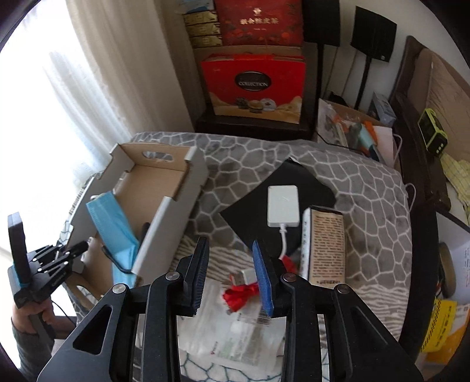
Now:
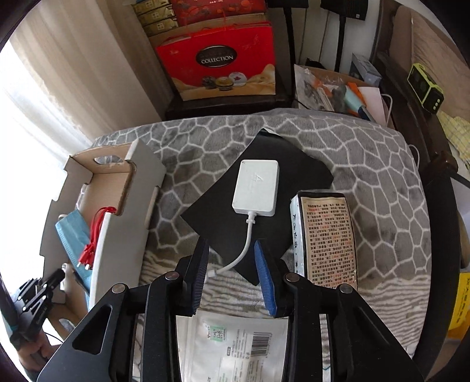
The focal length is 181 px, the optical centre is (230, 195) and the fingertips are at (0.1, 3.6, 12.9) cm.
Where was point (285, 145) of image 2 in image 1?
[303, 172]
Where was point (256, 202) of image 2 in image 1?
[284, 217]
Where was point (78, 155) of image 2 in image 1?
[127, 144]
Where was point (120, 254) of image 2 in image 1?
[168, 232]
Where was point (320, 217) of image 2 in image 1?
[323, 225]
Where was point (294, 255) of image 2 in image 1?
[301, 250]
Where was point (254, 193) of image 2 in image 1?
[283, 210]
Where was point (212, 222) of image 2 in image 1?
[243, 221]
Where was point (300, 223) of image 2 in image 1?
[309, 227]
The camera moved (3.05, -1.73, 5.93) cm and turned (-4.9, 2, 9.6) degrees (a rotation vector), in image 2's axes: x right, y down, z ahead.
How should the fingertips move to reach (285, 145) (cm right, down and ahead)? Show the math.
Same point in image 1: (303, 172)
Lens distortion: small
With the camera's turn undone = (303, 172) rotated by (4.9, -2, -9.6) degrees = (291, 145)
Shift in x = 291 - 285 = 6 px, too small to triangulate
Estimated depth ≈ 19.0 cm
Right of the camera ≈ 6.0 cm
Down from the camera ≈ -5.5 cm
From the fingertips = (right, down, depth) - fingertips = (6.0, -5.5, 19.0) - (0.1, 3.6, 12.9) = (5.9, -9.1, 6.1) cm
Between the fingers? no
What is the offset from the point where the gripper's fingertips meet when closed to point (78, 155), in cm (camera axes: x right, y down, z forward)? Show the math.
Same point in image 1: (127, 144)
Lens distortion: too large to triangulate
Estimated depth ≈ 20.0 cm
Right of the camera ≈ -23.5 cm
Down from the camera ≈ -6.2 cm
From the fingertips = (right, down, depth) - fingertips = (-23.5, -6.2, 20.0) - (0.1, 3.6, 12.9) = (-23.6, -9.8, 7.1) cm
Between the fingers? no
